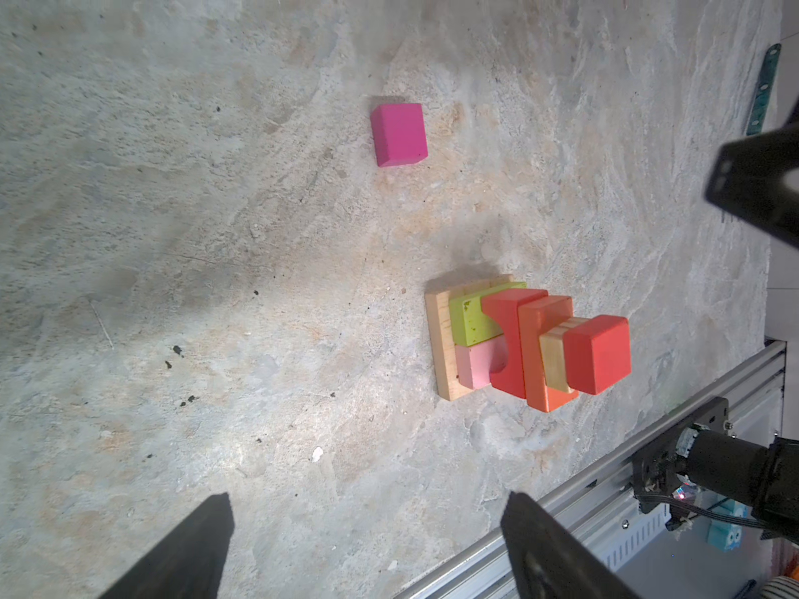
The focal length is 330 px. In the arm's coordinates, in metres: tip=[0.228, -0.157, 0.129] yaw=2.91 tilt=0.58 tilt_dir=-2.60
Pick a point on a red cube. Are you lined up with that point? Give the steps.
Red cube: at (599, 355)
Going straight down, the gripper lands at: (278, 395)
Offset right in the picture ≈ 0.135 m
Offset up in the picture ≈ 0.029 m
Picture right, in the arm's axes = (cos(yaw), sin(yaw)) = (cos(2.91), sin(2.91)) = (-0.973, 0.230)
Picture up, in the arm's axes = (-sin(yaw), cos(yaw)) = (-0.230, -0.973)
Move = offset right · picture right + offset up · picture up = 0.135 · (-0.973, 0.230) + 0.029 · (-0.230, -0.973) = (-0.138, 0.003) m
Target = tip + move = (0.228, -0.157) + (-0.138, 0.003) = (0.090, -0.154) m
Length of the move = √((-0.138)² + 0.003²) = 0.138 m
Lined up (within 0.02 m)? 0.138 ≥ 0.02, so no
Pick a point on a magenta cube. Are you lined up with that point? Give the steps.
Magenta cube: at (399, 134)
Going straight down, the gripper lands at: (278, 395)
Offset right in the picture ≈ 0.072 m
Offset up in the picture ≈ 0.148 m
Picture right, in the arm's axes = (cos(yaw), sin(yaw)) = (cos(2.91), sin(2.91)) = (-0.973, 0.230)
Picture up, in the arm's axes = (-sin(yaw), cos(yaw)) = (-0.230, -0.973)
Move = offset right · picture right + offset up · picture up = 0.072 · (-0.973, 0.230) + 0.148 · (-0.230, -0.973) = (-0.104, -0.127) m
Target = tip + move = (0.228, -0.157) + (-0.104, -0.127) = (0.124, -0.284) m
Length of the move = √((-0.104)² + (-0.127)²) = 0.164 m
Lined up (within 0.02 m)? 0.164 ≥ 0.02, so no
